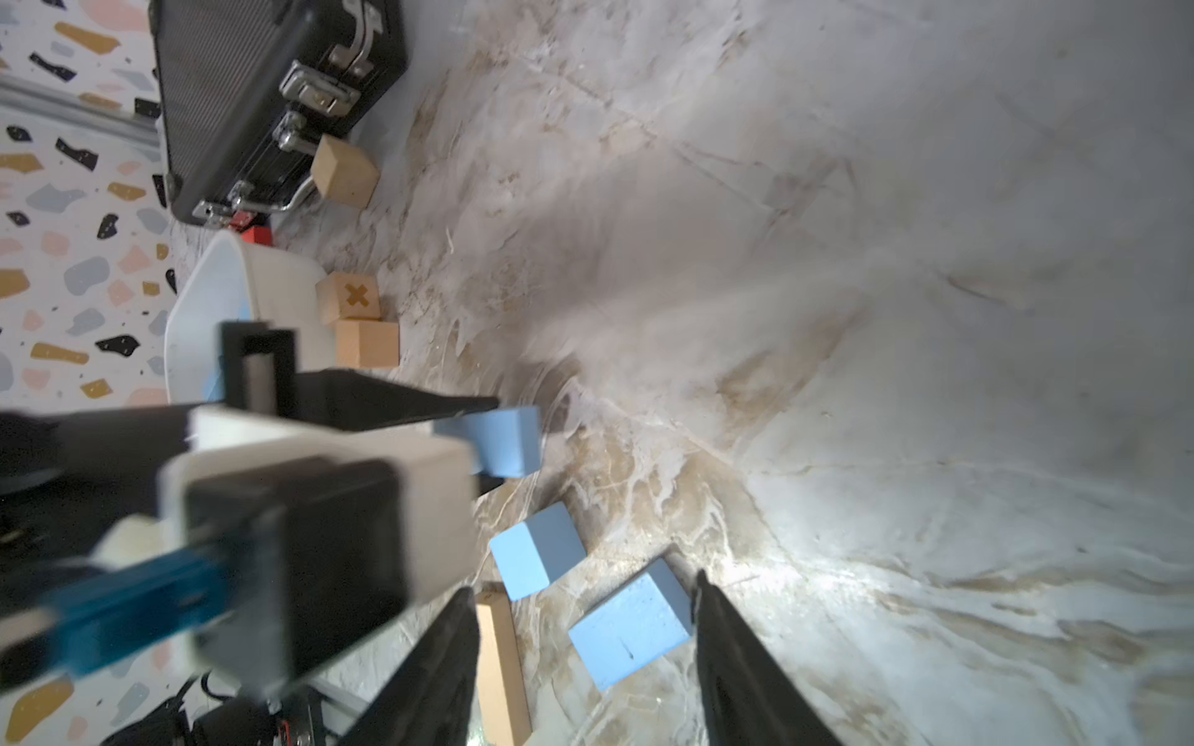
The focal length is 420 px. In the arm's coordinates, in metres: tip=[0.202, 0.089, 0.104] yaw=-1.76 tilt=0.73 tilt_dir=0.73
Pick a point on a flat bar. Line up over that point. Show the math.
Flat bar: at (630, 629)
Where the gripper would land: (725, 494)
Gap right in the picture: about -0.035 m
Gap up in the picture: about -0.059 m
Picture right, in the arm's axes = (cos(yaw), sin(yaw)) = (cos(-1.76), sin(-1.76)) = (-0.188, -0.982)
Picture up, in the arm's axes = (-sin(yaw), cos(yaw)) = (0.982, -0.188)
Move = gap right * picture right + gap up * picture up = -0.035 * (-0.188, -0.982) + (-0.059) * (0.982, -0.188) = (-0.051, 0.045) m
Goal = tip + move = (0.202, 0.089) + (-0.051, 0.045) = (0.151, 0.134) m
Distance to move = sqrt((-0.051)^2 + 0.045^2) = 0.068 m
Lined up before moving (within 0.02 m)? 0.068 >= 0.02, so no
